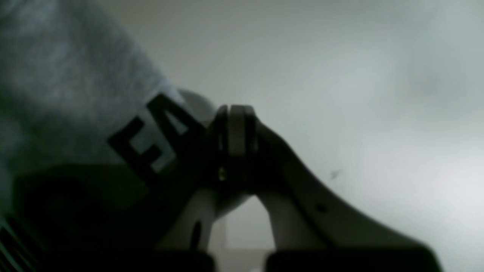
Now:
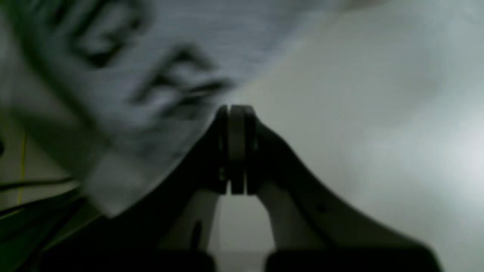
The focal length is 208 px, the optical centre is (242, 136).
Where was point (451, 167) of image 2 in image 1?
out of view
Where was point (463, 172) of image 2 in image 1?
out of view
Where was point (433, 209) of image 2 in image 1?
out of view
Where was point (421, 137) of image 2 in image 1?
out of view
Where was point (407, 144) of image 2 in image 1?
out of view
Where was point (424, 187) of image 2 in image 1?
out of view
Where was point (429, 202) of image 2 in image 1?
out of view
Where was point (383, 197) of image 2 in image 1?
out of view
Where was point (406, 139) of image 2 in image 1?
out of view
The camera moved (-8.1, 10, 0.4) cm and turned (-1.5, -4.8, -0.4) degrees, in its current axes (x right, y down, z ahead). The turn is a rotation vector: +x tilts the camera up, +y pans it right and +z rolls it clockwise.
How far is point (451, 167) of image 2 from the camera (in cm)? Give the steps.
Same point in image 1: out of view, so can't triangulate
Estimated depth ≈ 14.5 cm
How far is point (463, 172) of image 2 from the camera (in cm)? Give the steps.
Same point in image 1: out of view, so can't triangulate
Estimated depth ≈ 14.5 cm
